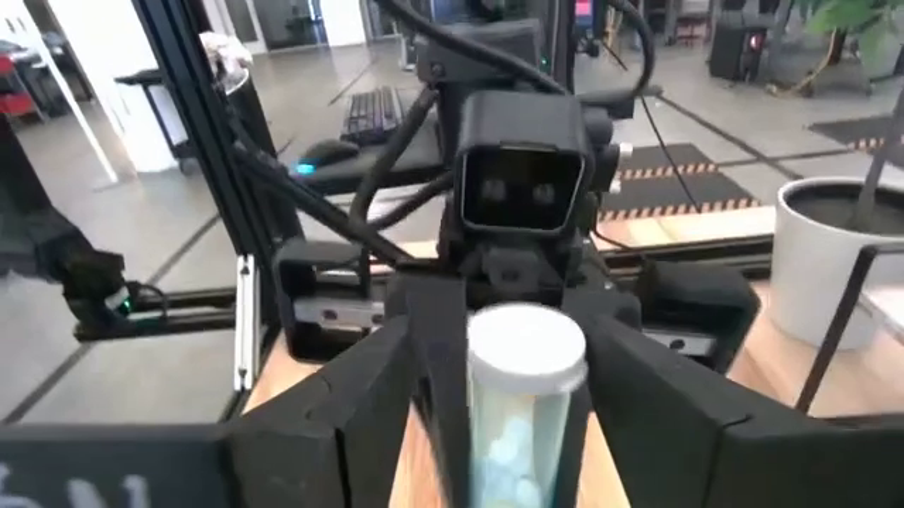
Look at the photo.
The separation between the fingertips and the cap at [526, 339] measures 0.9 cm.
